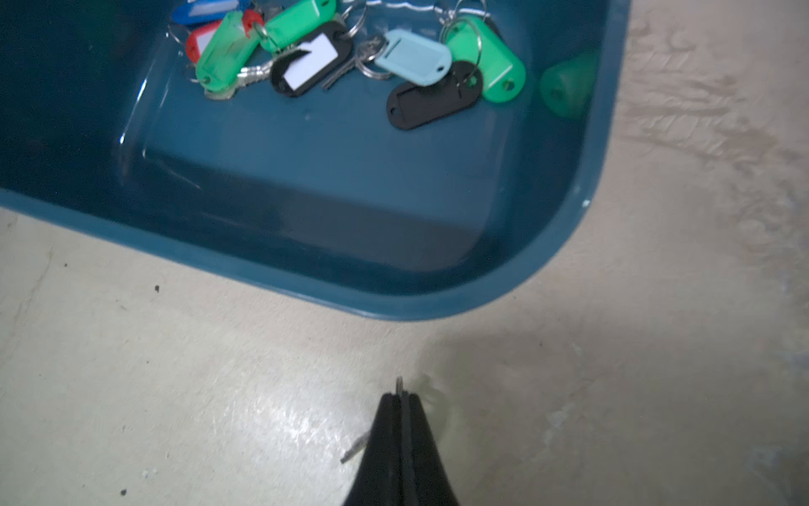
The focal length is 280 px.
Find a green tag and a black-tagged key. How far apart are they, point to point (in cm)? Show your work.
Green tag: pixel (231, 46), depth: about 16.7 cm
Black-tagged key: pixel (417, 106), depth: about 14.7 cm
Difference in the image plane: about 11.6 cm
Depth difference = 16.7 - 14.7 = 2.0 cm
Straight-line distance = sqrt(difference in the image plane^2 + depth difference^2) = sqrt(11.6^2 + 2.0^2) = 11.8 cm
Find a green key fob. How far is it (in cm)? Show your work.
Pixel: (501, 65)
Edge pixels: (452, 24), (517, 95)
Apparent span = sqrt((517 - 452)^2 + (95 - 24)^2) = 96 px
Real span: about 5.0 cm
Distance = focal length * real span / apparent span = 280 * 5.0 / 96 = 14.6 cm
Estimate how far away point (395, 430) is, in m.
0.08
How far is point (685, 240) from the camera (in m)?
0.12
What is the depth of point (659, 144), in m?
0.13
